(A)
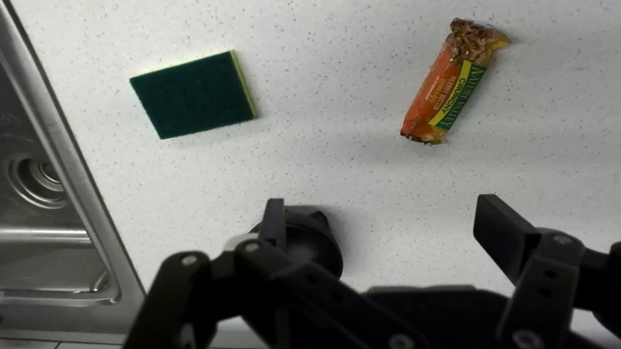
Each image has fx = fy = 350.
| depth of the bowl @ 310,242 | 40.2 cm. |
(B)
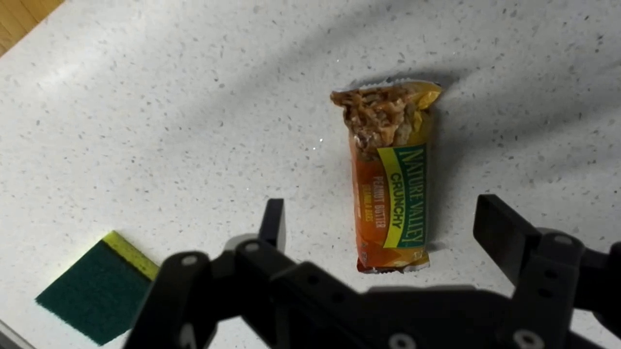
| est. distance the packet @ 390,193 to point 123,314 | 24.6 cm. |
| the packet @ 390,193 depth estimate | 18.7 cm. |
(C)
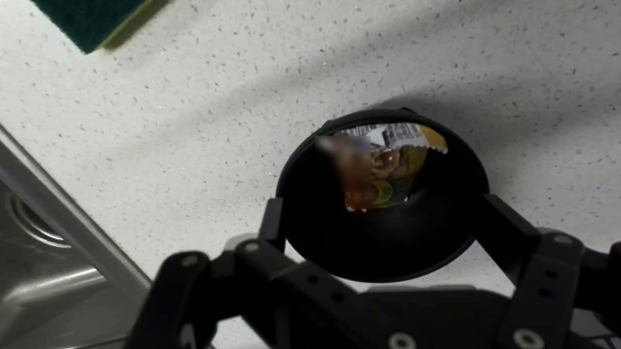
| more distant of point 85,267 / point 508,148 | Point 85,267. |
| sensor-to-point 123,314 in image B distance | 29.0 cm. |
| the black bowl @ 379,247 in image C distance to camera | 24.6 cm. |
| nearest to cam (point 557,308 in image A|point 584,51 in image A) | Point 557,308 in image A. |
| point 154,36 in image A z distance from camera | 35.0 cm. |
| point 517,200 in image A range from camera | 41.1 cm. |
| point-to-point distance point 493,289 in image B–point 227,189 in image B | 19.5 cm. |
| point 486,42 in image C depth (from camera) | 20.9 cm. |
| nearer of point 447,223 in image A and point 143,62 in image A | Point 143,62 in image A. |
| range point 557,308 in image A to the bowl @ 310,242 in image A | 33.4 cm. |
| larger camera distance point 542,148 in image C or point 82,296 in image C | Point 82,296 in image C. |
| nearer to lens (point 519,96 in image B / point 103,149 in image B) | Point 519,96 in image B. |
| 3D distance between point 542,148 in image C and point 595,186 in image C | 5.5 cm. |
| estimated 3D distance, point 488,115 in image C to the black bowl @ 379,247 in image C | 11.5 cm. |
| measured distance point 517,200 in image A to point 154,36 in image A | 43.2 cm. |
